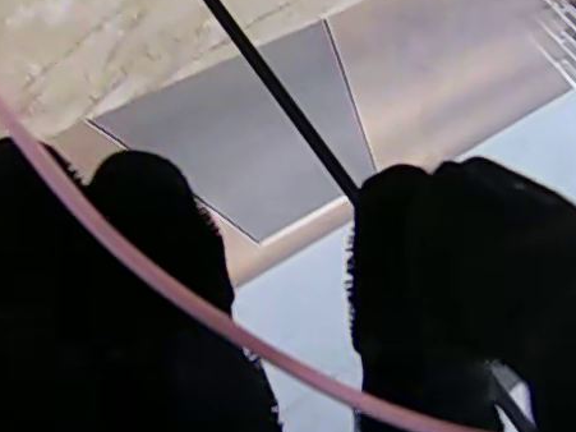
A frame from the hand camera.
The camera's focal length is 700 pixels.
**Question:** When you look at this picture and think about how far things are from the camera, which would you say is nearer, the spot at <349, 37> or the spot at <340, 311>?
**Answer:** the spot at <340, 311>

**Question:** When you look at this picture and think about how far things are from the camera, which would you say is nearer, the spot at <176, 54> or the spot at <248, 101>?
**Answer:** the spot at <176, 54>

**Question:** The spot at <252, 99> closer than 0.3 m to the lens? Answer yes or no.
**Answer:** no

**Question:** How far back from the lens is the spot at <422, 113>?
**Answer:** 0.60 m

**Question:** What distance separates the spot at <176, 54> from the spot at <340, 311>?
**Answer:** 0.22 m

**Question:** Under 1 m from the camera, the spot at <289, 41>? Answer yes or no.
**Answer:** yes

